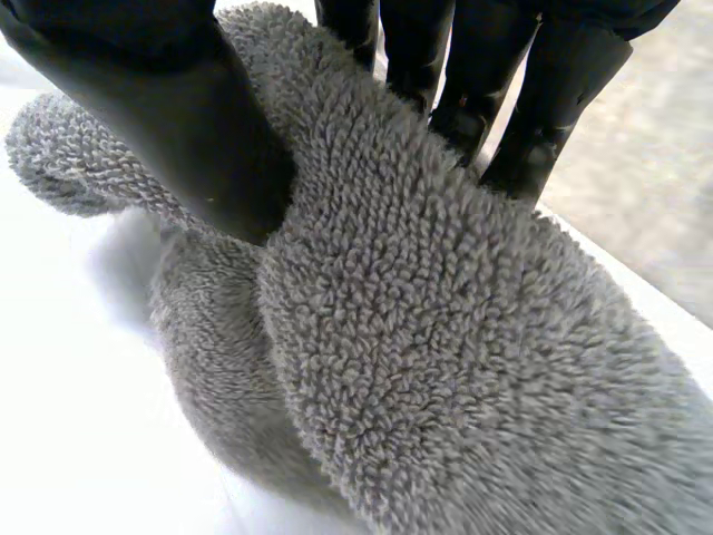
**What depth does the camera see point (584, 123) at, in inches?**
That's 22.0 in.

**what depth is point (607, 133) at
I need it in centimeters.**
Roughly 53.8 cm from the viewpoint.

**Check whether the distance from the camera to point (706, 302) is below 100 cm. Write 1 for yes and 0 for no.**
1

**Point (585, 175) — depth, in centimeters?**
It's about 56.2 cm away.

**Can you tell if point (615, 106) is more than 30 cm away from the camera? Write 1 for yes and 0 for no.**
1

